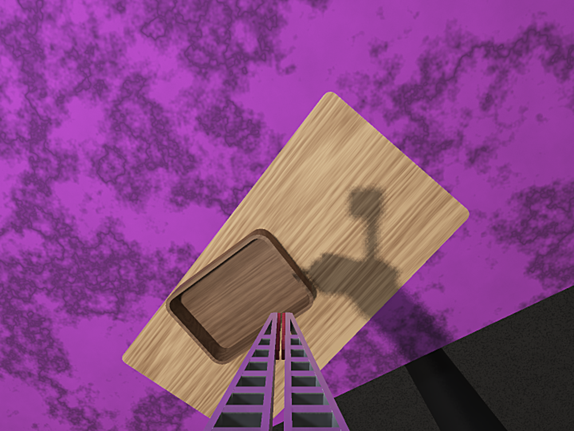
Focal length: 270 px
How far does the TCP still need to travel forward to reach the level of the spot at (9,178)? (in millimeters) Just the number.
206
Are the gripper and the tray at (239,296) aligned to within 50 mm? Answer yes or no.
no
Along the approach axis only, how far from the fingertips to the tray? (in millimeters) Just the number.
193
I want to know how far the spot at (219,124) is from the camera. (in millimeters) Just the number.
311
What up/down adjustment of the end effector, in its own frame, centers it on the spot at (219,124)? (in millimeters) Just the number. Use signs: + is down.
-116
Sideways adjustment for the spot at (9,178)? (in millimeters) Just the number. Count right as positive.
-338
